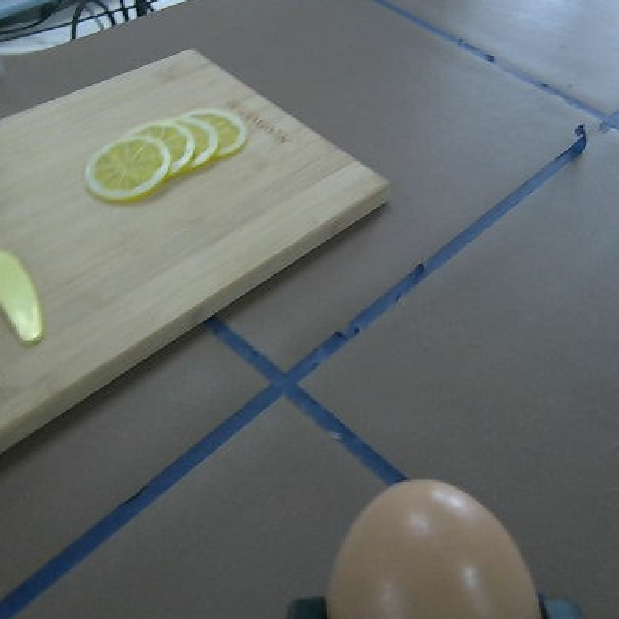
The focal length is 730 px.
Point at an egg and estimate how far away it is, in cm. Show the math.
Pixel: (424, 552)
Edges: (340, 549), (518, 549)
Size in the image = 518 - 340 = 178 px
Physical size ≈ 3.9 cm
Depth = focal length · physical size / size in the image = 730 · 3.9 / 178 = 16.0 cm
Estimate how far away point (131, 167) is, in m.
0.50
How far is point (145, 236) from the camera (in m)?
0.46
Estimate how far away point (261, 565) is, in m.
0.34
